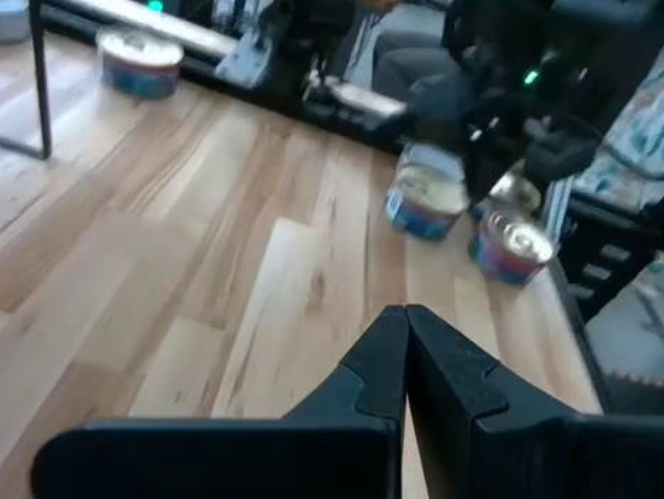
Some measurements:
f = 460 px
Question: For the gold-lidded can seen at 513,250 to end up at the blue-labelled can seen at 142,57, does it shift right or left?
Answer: left

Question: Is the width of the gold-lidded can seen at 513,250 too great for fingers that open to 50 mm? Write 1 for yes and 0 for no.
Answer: 1

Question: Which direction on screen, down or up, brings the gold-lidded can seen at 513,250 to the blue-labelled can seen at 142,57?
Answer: up

